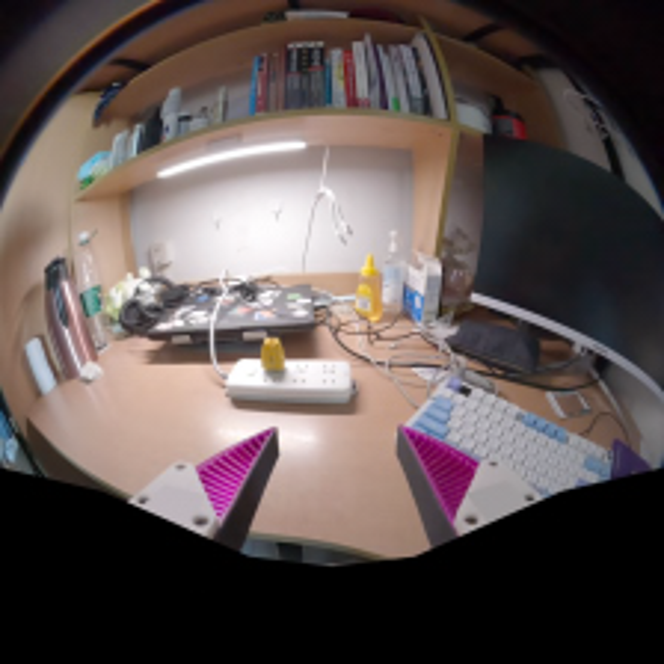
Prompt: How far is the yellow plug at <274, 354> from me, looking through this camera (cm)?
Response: 35.8

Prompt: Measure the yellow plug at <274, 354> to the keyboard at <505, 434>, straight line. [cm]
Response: 32.0

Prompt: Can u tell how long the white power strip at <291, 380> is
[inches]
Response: 6.9

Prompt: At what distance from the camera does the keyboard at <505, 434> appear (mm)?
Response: 231

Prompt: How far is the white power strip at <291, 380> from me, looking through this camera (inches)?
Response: 13.9

